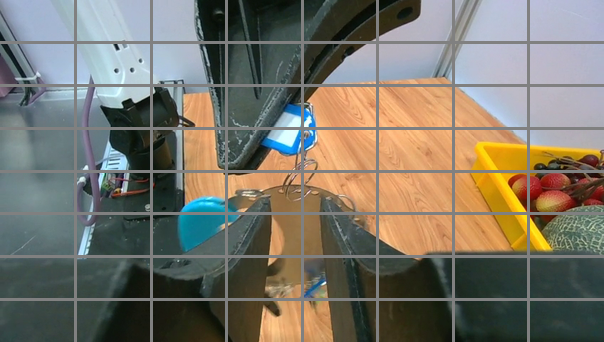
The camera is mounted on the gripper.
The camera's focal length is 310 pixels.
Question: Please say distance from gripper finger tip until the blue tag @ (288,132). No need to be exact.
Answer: 4cm

